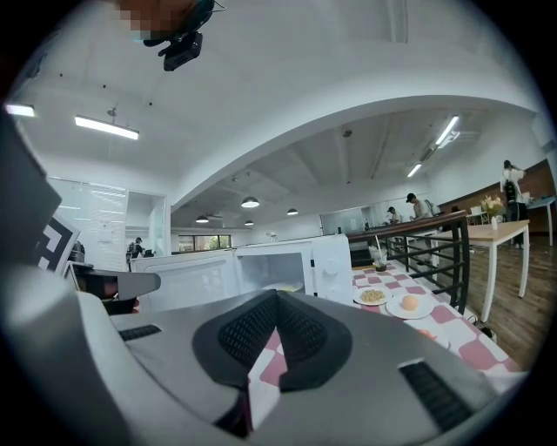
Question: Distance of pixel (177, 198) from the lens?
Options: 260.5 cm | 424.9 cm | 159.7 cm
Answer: 260.5 cm

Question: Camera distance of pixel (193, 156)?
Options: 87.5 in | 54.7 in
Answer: 87.5 in

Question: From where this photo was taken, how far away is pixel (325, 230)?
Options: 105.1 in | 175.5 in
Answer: 175.5 in

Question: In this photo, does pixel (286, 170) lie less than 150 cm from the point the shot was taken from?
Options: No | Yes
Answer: No

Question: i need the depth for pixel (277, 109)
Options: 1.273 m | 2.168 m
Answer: 1.273 m

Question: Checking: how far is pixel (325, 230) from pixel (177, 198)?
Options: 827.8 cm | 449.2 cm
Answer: 449.2 cm

